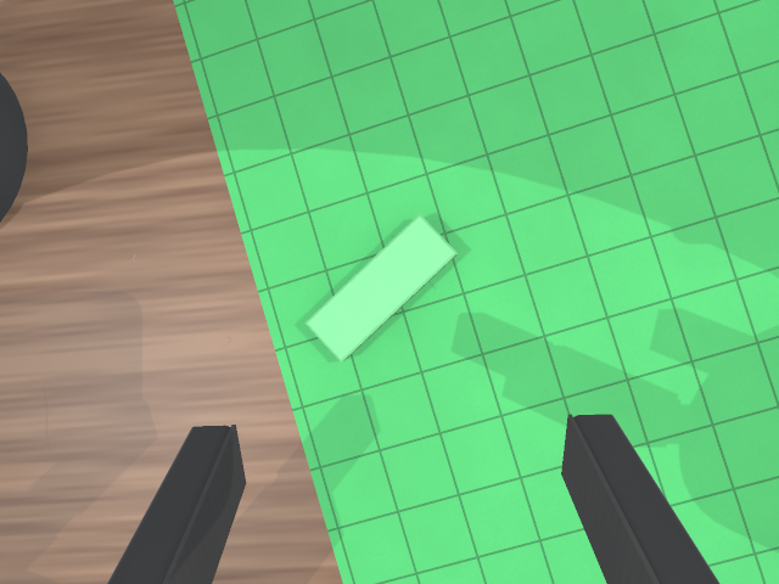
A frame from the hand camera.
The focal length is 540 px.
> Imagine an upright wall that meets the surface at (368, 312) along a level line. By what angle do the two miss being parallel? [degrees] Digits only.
90
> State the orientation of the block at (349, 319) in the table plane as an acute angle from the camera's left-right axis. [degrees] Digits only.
43
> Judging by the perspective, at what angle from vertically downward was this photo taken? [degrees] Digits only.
5
